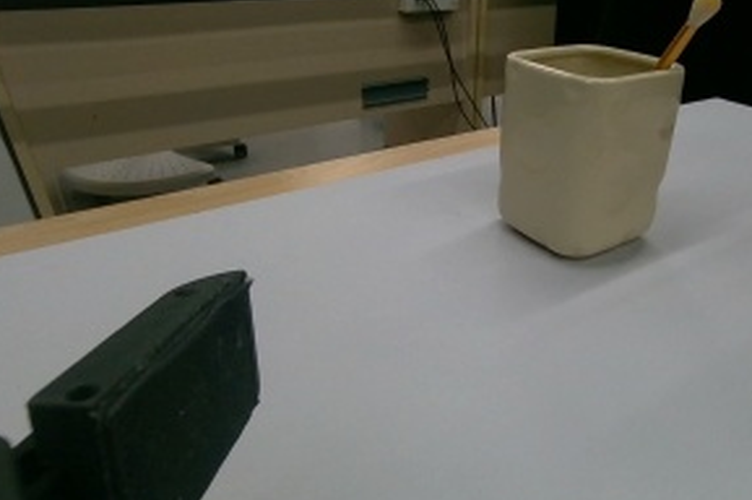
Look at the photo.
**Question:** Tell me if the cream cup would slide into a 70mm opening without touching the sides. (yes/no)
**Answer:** no

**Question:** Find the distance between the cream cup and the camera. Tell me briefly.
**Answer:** 296mm, roughly.

